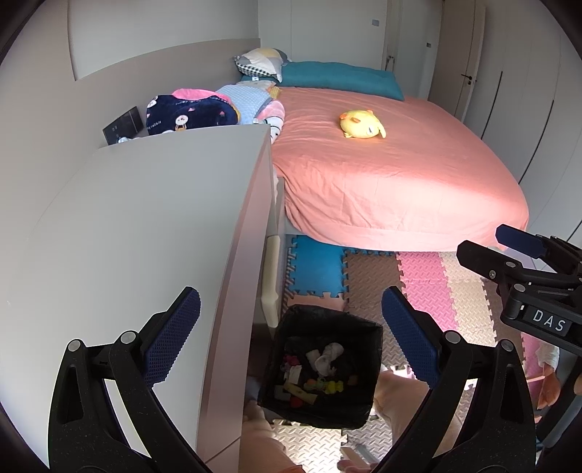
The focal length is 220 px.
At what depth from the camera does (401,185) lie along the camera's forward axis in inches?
30.91

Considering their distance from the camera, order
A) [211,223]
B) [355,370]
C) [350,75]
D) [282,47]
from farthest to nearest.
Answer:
[282,47] > [350,75] > [355,370] > [211,223]

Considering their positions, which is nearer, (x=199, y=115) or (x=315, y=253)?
(x=199, y=115)

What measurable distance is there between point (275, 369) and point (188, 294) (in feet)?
2.29

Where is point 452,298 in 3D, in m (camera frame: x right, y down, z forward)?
(0.815, 0.338, 0.893)

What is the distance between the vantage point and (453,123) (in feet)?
4.28

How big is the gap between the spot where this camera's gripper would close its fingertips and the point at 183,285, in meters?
0.11

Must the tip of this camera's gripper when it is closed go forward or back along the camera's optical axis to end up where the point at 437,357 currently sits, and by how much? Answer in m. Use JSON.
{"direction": "back", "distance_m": 0.074}

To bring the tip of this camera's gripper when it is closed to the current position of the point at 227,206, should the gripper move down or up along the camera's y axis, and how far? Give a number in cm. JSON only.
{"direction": "up", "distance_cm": 6.4}

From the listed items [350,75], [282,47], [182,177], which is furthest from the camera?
[282,47]

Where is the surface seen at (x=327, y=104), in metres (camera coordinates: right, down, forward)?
(0.224, -0.815, 1.262)

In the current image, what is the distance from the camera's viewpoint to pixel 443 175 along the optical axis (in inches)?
31.08

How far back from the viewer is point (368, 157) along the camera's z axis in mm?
832

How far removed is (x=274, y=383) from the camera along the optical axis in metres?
0.66

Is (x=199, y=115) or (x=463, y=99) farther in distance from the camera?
(x=463, y=99)

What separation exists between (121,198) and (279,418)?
2.686 ft

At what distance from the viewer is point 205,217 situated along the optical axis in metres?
0.23

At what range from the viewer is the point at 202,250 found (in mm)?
201

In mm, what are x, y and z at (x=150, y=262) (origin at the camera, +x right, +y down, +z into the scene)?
(-141, 30, 190)

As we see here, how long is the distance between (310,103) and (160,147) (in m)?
1.18

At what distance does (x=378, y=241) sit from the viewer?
100.2cm

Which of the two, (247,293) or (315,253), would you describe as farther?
(315,253)

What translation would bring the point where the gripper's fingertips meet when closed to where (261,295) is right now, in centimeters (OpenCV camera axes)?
(-7.4, 11.6, 38.5)

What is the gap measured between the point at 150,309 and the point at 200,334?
0.06 m

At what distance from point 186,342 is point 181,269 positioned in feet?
0.23

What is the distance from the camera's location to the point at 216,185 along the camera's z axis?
0.27 m

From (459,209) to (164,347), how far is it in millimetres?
1124
